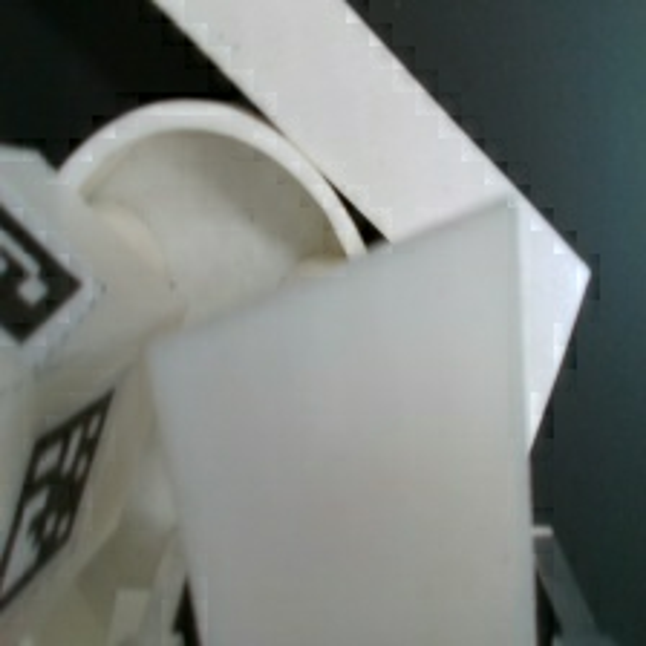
What is the distance between the spot at pixel column 12, row 27 and the round seat at column 203, row 203, measured point to point?
Options: 1.4 cm | 0.7 cm | 2.8 cm | 5.7 cm
-> 5.7 cm
Distance from the spot at pixel column 70, row 174 to the spot at pixel column 177, row 292?
Options: 1.7 cm | 3.1 cm | 5.7 cm
-> 3.1 cm
How far is the spot at pixel column 462, row 162 from me, looking through this camera?
Options: 6.7 cm | 10.4 cm
-> 10.4 cm
So how far away from us is the round seat at column 203, row 203 in this picture?
Options: 5.9 cm | 23.4 cm | 11.7 cm
-> 11.7 cm
quick check: the spot at pixel column 604, row 431 or the spot at pixel column 413, row 90 closer to cam?
Options: the spot at pixel column 413, row 90 | the spot at pixel column 604, row 431
-> the spot at pixel column 413, row 90
Measure how far the spot at pixel column 462, row 162 and the spot at pixel column 413, row 90 are from each other.
-> 1.5 cm.
Can you tell me whether the spot at pixel column 177, row 292 or the spot at pixel column 70, row 174 is closer to the camera?
Options: the spot at pixel column 177, row 292 | the spot at pixel column 70, row 174
-> the spot at pixel column 70, row 174
How much distance separates the camera from the spot at pixel column 12, row 27?
Options: 18.1 cm | 27.6 cm | 11.9 cm
-> 11.9 cm
